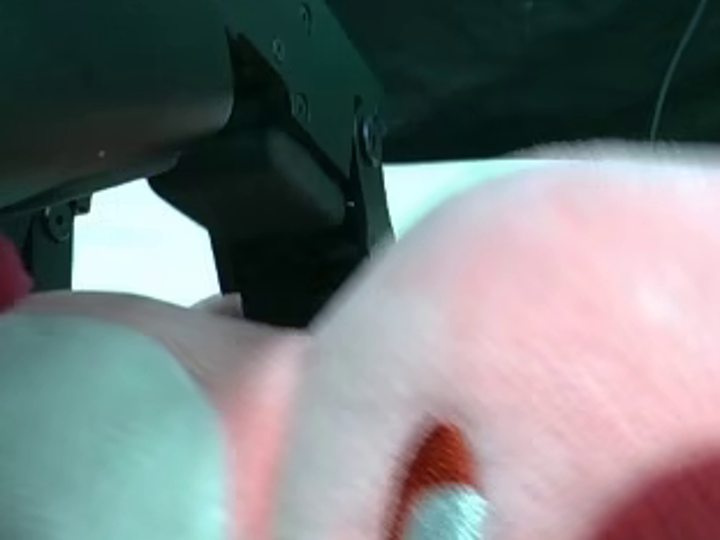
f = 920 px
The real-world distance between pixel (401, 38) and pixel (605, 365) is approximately 27.0 inches.
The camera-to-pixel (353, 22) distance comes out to 28.6 inches.
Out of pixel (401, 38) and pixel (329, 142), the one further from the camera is pixel (401, 38).
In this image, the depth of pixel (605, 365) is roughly 2.8 inches.
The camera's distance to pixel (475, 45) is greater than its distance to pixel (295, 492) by 25.8 inches.
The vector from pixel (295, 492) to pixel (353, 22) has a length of 26.8 inches.
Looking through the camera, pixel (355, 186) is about 5.1 inches away.
